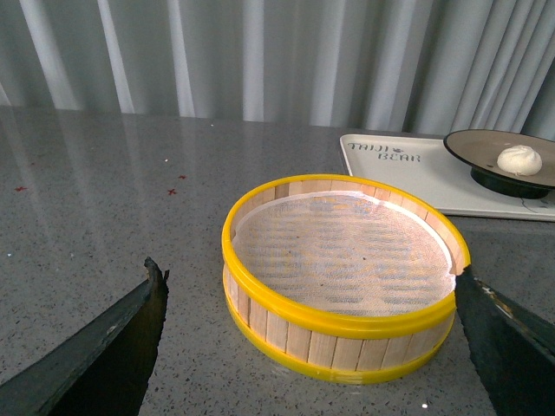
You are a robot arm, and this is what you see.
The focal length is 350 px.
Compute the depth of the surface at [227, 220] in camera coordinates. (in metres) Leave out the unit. 0.324
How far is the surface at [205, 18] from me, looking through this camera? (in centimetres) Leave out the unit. 66.8
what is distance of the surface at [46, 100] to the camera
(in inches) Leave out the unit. 31.4
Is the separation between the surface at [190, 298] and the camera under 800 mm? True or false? true
